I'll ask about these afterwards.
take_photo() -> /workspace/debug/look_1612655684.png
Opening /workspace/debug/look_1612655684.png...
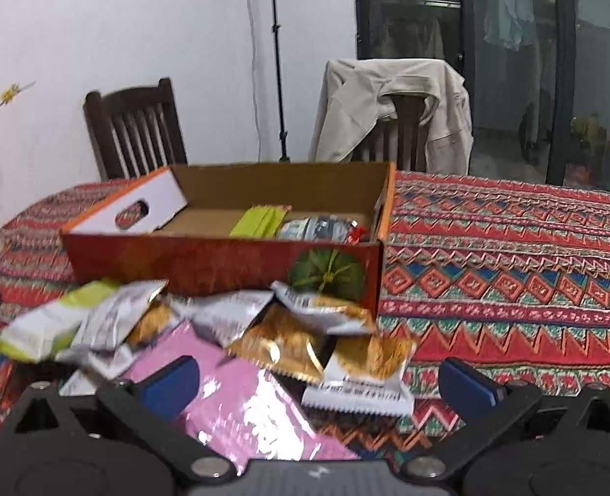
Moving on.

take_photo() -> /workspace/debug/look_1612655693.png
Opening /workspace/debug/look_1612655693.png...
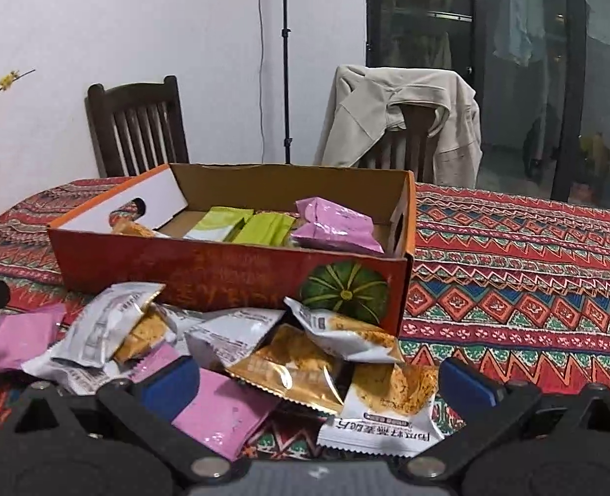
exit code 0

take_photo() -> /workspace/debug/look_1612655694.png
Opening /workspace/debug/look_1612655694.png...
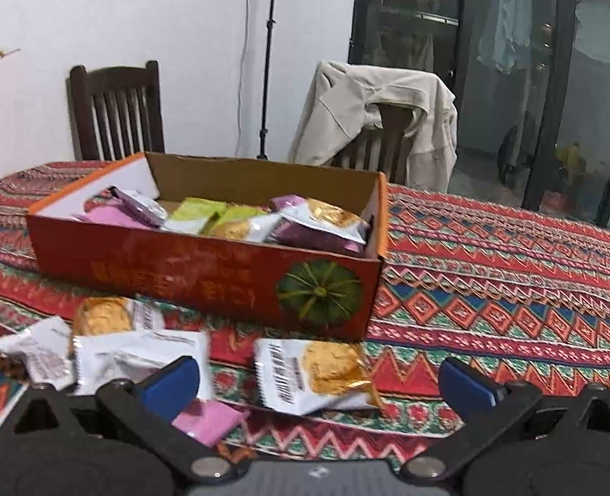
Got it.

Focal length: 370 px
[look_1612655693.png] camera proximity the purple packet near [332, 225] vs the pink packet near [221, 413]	The pink packet
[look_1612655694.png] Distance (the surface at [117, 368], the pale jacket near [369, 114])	117.5 centimetres
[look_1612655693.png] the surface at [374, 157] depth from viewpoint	125.2 centimetres
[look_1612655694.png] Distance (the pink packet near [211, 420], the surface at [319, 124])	115.1 centimetres
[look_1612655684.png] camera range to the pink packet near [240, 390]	18.8 centimetres
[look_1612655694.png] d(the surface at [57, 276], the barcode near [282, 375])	25.2 centimetres
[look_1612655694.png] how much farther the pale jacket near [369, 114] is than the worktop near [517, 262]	78.0 centimetres
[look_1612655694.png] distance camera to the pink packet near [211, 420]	17.3 centimetres
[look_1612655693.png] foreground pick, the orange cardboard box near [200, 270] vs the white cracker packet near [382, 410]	The white cracker packet
